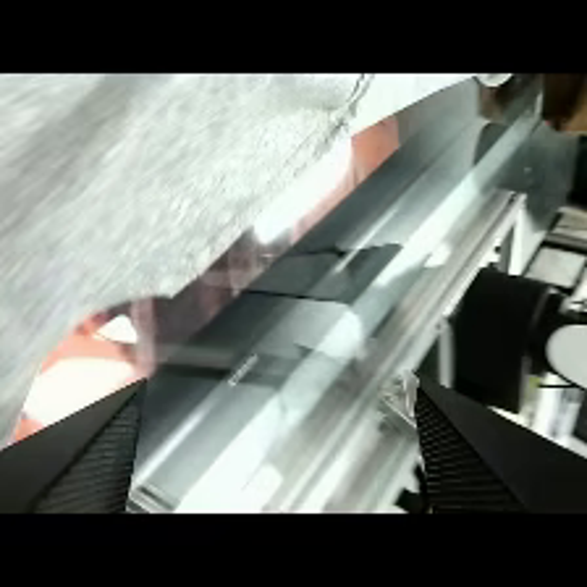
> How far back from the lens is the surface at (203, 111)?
11.0 inches
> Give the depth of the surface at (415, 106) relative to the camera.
19.4 inches
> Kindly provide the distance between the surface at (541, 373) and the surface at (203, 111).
18.3 inches
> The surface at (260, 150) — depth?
12.6 inches
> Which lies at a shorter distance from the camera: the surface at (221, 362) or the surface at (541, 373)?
the surface at (221, 362)
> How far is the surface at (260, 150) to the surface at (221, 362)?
5.1 inches
